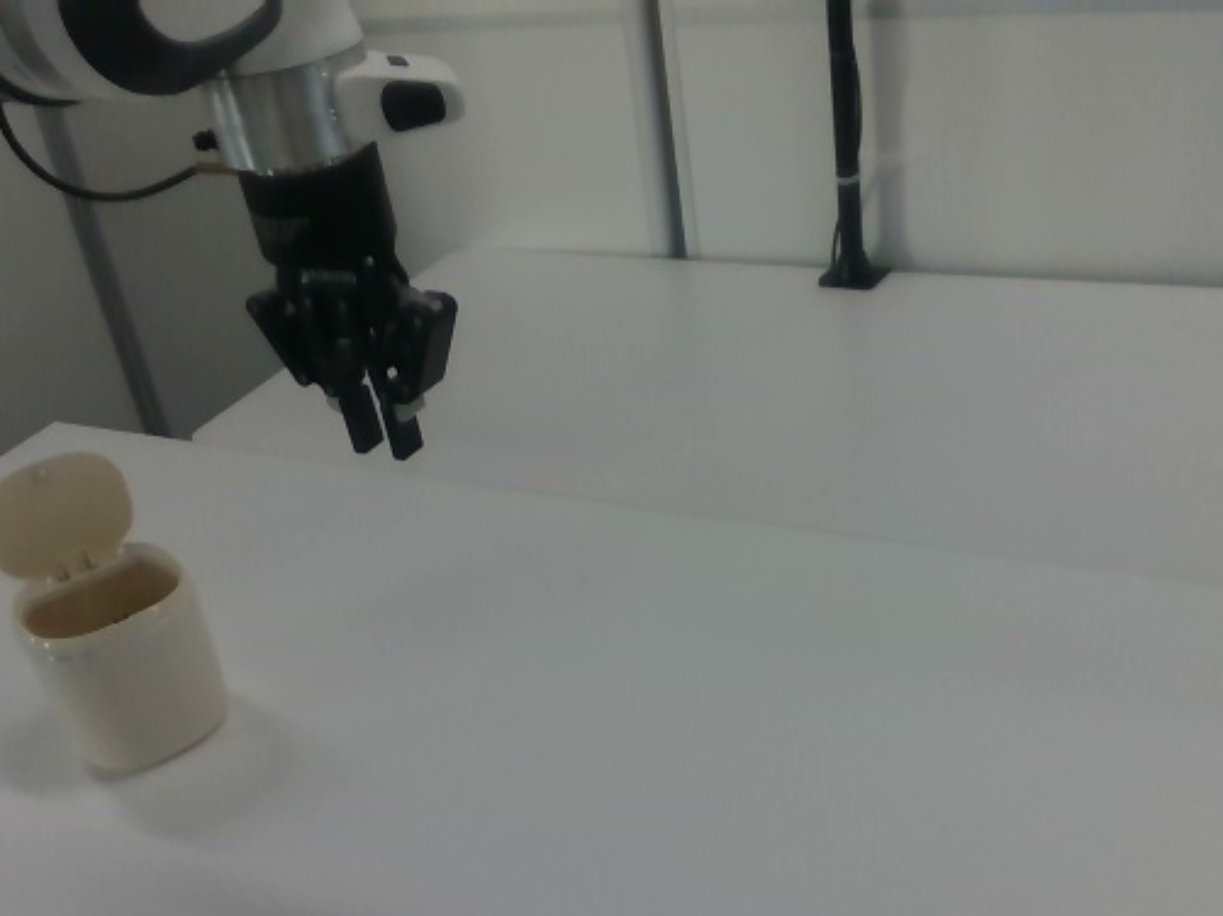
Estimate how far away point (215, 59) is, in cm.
67.7
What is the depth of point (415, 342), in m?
0.802
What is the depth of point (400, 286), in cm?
80.2
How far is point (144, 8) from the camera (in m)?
0.633
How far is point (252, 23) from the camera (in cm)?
67.9
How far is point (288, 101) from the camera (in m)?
0.728
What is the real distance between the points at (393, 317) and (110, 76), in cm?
21.1
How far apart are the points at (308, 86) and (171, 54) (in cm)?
9.1
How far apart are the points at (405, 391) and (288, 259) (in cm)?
9.5
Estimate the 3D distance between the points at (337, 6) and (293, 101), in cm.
5.4
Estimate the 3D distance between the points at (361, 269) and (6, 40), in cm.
20.5
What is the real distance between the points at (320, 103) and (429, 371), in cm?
16.0
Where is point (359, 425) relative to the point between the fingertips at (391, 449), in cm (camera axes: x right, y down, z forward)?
-1.8, -1.4, -0.6
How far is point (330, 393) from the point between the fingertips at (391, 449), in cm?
4.9
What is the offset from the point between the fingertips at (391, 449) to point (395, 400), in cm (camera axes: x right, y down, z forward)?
1.0, -2.4, -4.2
